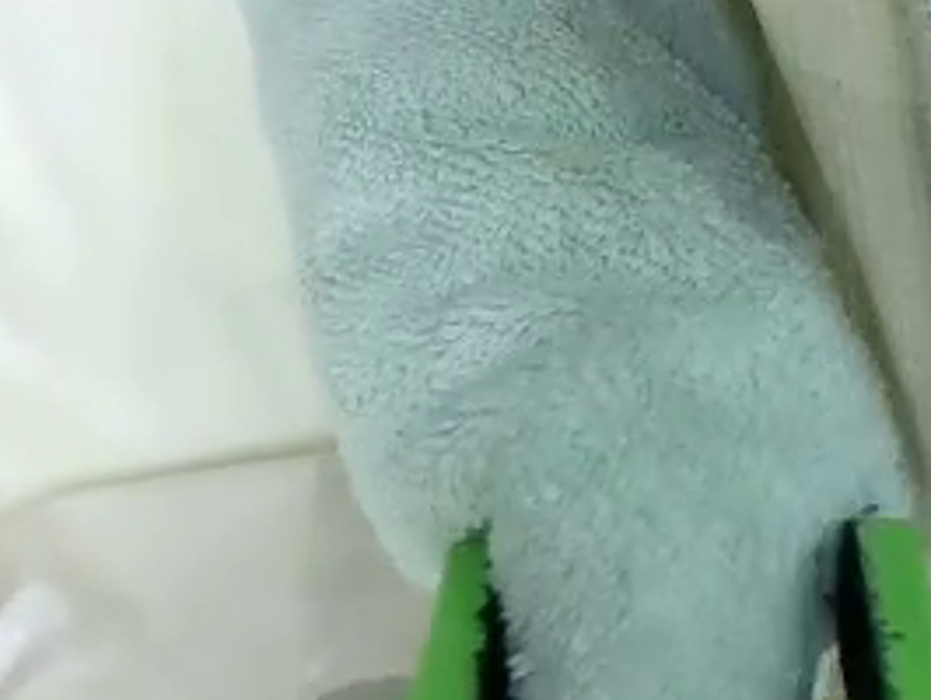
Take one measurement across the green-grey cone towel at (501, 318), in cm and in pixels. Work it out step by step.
True size ≈ 6.6 cm
Edges: (327, 378), (804, 215)
Size in pixels = √((804 − 327)² + (378 − 215)²) = 504 px
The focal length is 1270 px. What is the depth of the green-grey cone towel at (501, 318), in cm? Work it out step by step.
Distance from the camera = focal length × true size / size in pixels = 1270 × 6.6 / 504 = 16.6 cm
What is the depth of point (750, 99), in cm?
18.2
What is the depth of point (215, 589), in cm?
27.1
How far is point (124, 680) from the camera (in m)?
0.253
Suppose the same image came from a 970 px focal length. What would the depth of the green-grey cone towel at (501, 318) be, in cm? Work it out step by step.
Distance from the camera = focal length × true size / size in pixels = 970 × 6.6 / 504 = 12.7 cm
